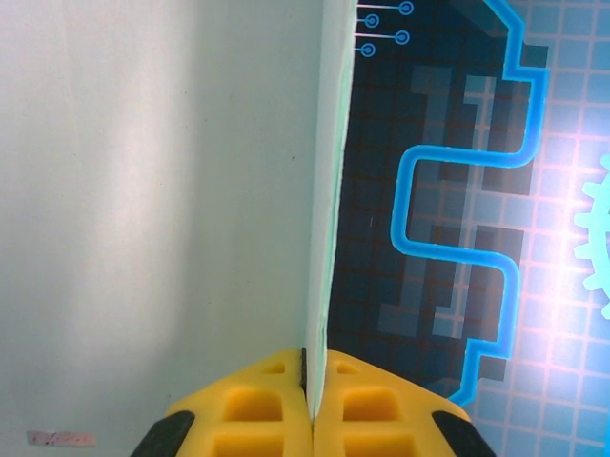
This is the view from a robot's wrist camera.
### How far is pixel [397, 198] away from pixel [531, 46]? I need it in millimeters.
234

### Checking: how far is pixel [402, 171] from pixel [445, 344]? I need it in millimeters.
209

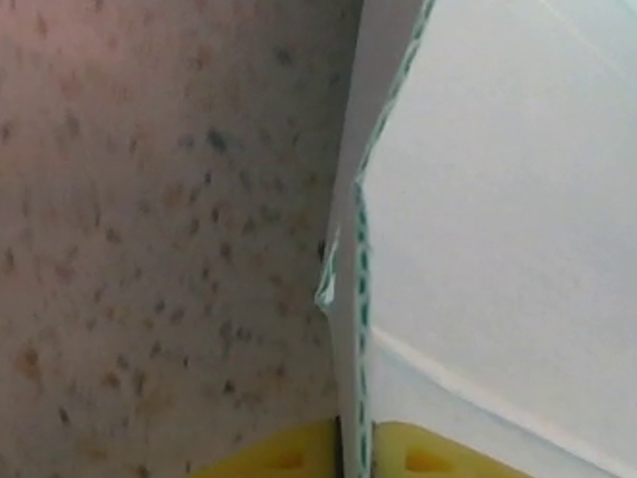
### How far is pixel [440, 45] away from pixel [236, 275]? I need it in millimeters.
75

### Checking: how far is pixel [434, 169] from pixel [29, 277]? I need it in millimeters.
84

